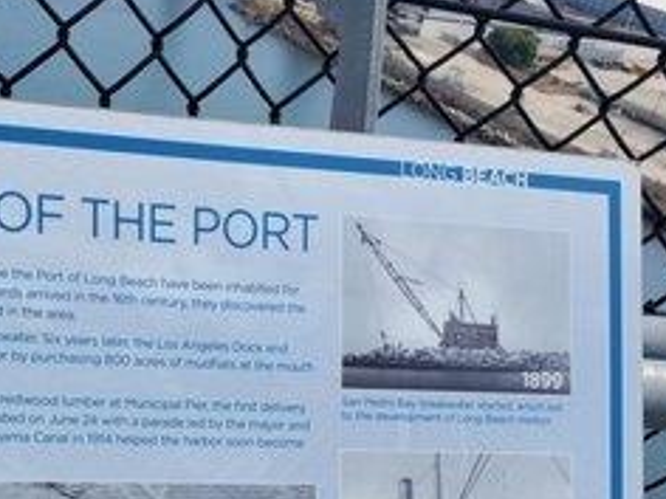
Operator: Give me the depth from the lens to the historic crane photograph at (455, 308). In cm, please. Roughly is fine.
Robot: ~168 cm
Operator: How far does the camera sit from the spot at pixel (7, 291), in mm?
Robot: ~1556 mm
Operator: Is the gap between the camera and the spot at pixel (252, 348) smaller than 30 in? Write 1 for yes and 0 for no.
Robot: 0
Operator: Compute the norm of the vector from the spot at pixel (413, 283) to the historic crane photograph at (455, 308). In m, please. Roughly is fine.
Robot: ~0.04 m
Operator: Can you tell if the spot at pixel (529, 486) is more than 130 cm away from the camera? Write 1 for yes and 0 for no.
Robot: 1
